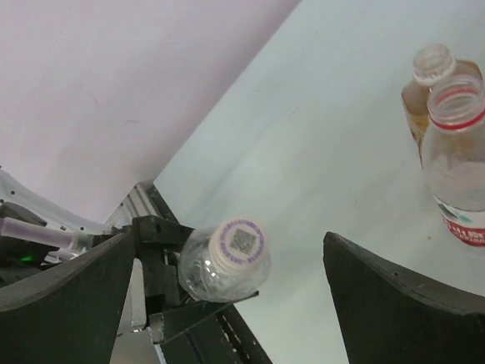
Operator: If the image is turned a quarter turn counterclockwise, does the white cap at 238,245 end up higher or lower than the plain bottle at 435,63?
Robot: lower
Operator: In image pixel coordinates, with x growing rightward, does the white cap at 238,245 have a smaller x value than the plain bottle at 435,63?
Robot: yes
